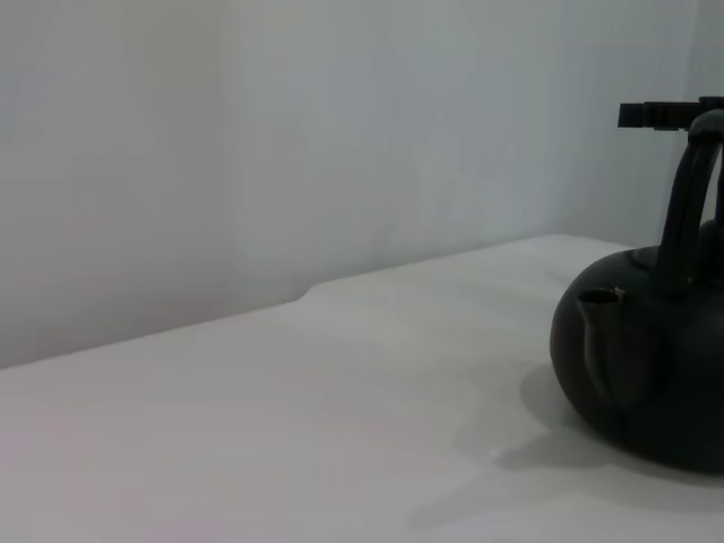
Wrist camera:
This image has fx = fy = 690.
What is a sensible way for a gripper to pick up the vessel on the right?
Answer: Grip its top handle and keep it level.
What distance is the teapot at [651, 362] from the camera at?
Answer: ~32.2 centimetres
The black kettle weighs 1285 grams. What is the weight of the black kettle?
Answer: 1285 grams
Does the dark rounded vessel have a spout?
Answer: Yes, it does.
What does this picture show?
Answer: A black kettle or teapot with a spout and an overhead handle sits at the right on a white surface, in front of a plain pale backdrop.
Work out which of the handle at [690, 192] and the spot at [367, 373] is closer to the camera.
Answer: the handle at [690, 192]
